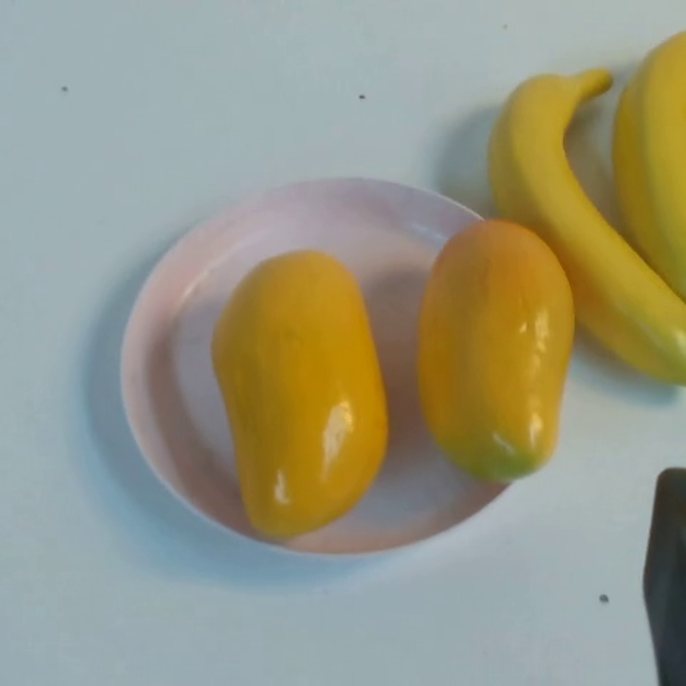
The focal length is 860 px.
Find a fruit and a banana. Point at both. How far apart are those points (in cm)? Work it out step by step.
Fruit: pixel (296, 368), depth ~ 31.4 cm
Banana: pixel (630, 310), depth ~ 35.4 cm
Offset across the image ~ 13.4 cm
Depth offset = 35.4 - 31.4 = 4.0 cm
Straight-line distance = sqrt(offset across the image**2 + depth offset**2) = sqrt(13.4**2 + 4.0**2) = 14.0 cm
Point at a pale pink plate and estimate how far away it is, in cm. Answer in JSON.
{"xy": [382, 227], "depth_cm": 41.0}
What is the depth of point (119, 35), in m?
0.476
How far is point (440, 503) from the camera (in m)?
0.347
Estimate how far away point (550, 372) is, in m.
0.309
